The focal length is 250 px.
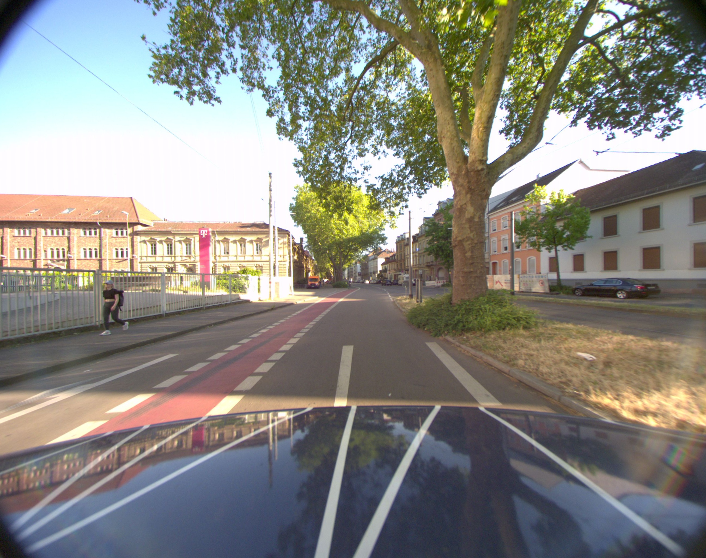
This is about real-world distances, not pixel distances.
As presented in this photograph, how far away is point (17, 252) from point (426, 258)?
7590 centimetres

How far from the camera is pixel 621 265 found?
22.1 m

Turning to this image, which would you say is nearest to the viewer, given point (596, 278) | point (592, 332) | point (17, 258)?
point (592, 332)

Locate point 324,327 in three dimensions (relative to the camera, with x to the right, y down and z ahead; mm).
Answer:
(-1081, 1657, 9027)

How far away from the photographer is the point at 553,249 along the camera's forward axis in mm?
28558

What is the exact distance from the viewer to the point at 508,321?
19.4ft

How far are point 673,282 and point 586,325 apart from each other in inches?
775

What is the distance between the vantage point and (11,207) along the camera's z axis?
4088 cm

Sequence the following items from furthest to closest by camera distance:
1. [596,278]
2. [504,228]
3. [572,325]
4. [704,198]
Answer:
[504,228] > [596,278] > [704,198] > [572,325]

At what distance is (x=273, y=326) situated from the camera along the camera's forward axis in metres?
9.81

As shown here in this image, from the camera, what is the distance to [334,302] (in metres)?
19.5

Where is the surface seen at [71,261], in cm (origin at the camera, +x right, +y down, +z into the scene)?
(-4564, -318, 3995)

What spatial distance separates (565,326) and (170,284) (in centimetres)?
2756

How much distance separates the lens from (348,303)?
1792cm

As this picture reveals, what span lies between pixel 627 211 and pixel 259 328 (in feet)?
102

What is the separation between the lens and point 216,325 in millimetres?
10042

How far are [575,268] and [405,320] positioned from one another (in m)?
27.1

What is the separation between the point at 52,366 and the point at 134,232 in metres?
47.8

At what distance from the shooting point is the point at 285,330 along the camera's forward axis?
8788 millimetres

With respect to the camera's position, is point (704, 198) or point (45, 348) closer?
point (45, 348)

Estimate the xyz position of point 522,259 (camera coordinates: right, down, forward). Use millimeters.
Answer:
(22455, -2929, 33066)

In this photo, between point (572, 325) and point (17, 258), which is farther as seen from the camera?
point (17, 258)
